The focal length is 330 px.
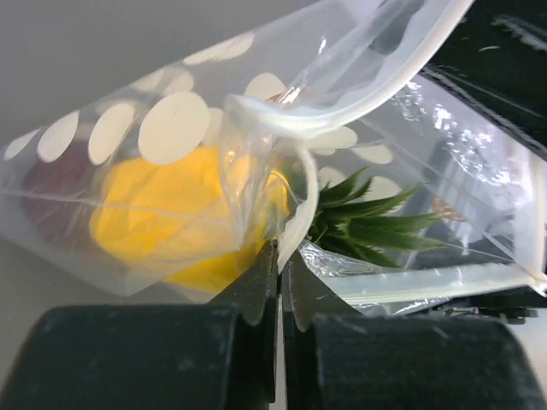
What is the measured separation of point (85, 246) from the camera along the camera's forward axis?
23.9 cm

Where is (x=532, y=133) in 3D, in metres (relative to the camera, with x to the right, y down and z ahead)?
(0.083, -0.023, 0.108)

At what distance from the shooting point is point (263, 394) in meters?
0.072

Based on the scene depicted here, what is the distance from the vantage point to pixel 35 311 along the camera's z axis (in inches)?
8.92

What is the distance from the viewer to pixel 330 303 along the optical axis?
81 millimetres

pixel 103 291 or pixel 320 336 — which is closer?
pixel 320 336

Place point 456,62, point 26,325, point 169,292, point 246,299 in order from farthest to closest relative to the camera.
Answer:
point 169,292 → point 26,325 → point 456,62 → point 246,299

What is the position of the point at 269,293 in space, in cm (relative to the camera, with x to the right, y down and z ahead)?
(-0.2, 2.3, 8.8)

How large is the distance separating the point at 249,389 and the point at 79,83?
0.304m

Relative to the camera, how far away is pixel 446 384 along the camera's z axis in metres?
0.029

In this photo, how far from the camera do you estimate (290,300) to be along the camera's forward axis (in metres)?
0.083

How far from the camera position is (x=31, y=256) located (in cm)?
23.2

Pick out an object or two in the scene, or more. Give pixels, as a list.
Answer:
- white zip strip (266,118)
- yellow bell pepper (172,214)

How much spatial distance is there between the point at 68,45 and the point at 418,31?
0.966 feet

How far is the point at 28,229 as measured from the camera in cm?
23.4

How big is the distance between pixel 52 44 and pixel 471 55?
31.1cm

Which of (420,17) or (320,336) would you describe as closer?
(320,336)

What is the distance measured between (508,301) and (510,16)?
322 millimetres
